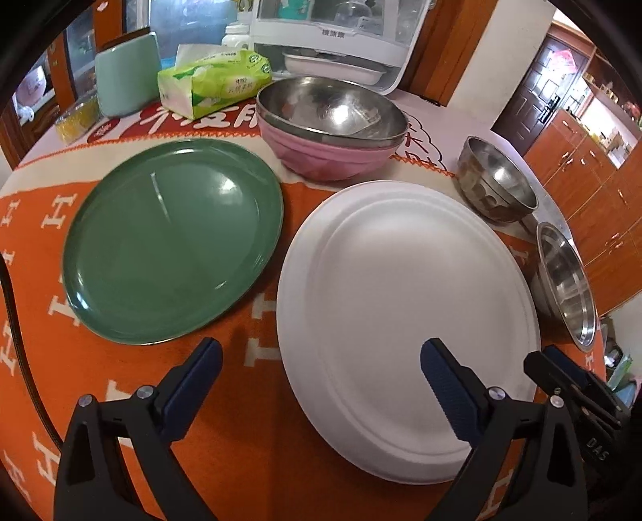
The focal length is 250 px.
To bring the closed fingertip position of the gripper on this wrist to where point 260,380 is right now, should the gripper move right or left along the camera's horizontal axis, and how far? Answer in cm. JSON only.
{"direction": "left", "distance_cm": 3.2}

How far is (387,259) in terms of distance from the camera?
0.168m

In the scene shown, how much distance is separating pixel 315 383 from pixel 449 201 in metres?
0.188

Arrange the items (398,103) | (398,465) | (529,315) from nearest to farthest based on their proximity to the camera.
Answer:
(398,465)
(529,315)
(398,103)

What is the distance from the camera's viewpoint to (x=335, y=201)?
16.5 centimetres

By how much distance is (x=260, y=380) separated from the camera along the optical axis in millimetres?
122

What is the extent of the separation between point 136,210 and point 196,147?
74mm

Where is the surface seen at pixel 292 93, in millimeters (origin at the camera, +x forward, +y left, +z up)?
(171, 23, 153)

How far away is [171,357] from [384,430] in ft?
0.414

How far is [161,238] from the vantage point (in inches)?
5.67

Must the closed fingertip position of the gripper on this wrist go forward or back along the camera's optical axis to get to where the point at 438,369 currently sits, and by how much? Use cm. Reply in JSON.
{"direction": "back", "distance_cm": 4.0}

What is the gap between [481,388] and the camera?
2.67 inches

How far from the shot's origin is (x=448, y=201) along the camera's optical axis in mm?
195

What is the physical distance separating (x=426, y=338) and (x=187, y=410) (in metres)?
0.141

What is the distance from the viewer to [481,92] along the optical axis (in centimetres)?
36.9

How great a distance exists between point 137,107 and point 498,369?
20.32 inches

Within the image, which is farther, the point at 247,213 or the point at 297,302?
the point at 247,213

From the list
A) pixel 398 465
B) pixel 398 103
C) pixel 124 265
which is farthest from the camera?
pixel 398 103

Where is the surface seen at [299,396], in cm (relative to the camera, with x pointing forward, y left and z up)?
(10.6, 0.9, -5.9)

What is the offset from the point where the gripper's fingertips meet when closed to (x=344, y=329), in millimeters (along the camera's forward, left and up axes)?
(8, -14, 2)

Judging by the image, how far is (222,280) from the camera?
137 millimetres

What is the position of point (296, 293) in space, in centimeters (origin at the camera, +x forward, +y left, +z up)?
(12.9, 1.2, -1.1)

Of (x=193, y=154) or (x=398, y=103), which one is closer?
(x=193, y=154)

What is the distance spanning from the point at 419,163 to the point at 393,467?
284mm

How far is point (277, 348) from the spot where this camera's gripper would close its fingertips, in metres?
0.025

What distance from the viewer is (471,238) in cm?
19.1
